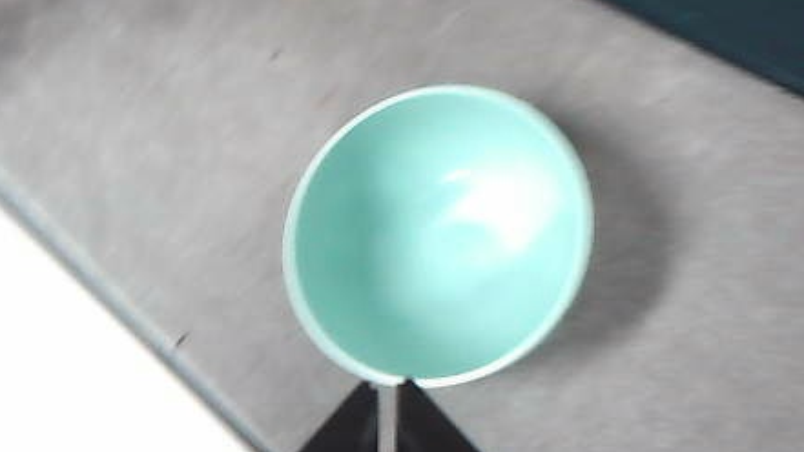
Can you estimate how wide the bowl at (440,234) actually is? 12.0 cm
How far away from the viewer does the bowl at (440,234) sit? 36.4 cm
